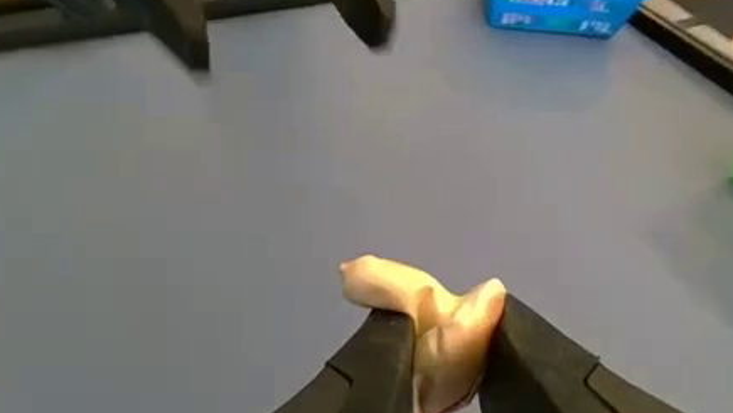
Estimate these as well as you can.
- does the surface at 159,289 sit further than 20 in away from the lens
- nope
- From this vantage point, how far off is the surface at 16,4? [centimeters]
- The camera is separated from the surface at 16,4 by 50.1 cm.
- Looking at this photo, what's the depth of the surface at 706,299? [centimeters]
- The depth of the surface at 706,299 is 33.2 cm.
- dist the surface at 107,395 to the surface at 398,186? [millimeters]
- The distance from the surface at 107,395 to the surface at 398,186 is 219 mm.
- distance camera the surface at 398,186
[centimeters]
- The surface at 398,186 sits 38.6 cm from the camera.
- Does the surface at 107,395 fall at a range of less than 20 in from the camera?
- yep
